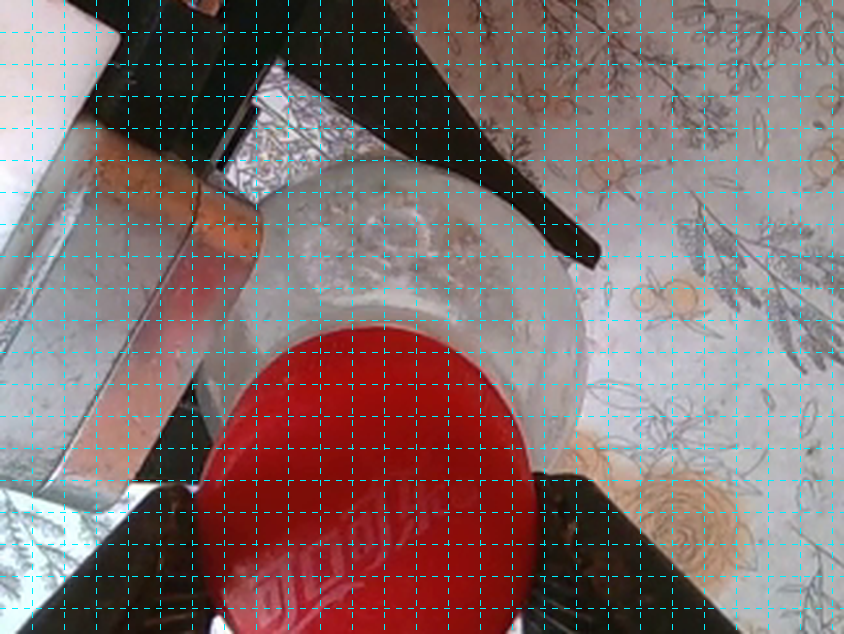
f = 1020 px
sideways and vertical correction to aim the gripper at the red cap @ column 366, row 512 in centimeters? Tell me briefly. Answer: I'd say 0.0 centimetres left and 0.6 centimetres up.
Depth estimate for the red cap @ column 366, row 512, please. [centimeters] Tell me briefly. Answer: Estimated at 9.0 centimetres.
